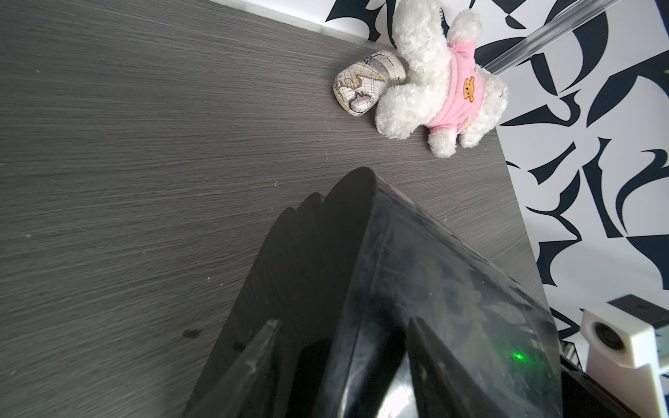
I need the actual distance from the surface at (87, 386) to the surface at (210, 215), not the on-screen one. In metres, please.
As the crow flies, the surface at (87, 386) to the surface at (210, 215) is 0.137 m.
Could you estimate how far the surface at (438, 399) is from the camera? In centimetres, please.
The surface at (438, 399) sits 6.0 cm from the camera.
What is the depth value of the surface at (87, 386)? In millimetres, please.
Measured from the camera, the surface at (87, 386) is 165 mm away.
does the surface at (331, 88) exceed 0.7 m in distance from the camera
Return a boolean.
false
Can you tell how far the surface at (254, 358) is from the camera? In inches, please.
In this image, the depth of the surface at (254, 358) is roughly 2.8 in.
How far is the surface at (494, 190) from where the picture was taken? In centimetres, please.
In this image, the depth of the surface at (494, 190) is roughly 56.8 cm.
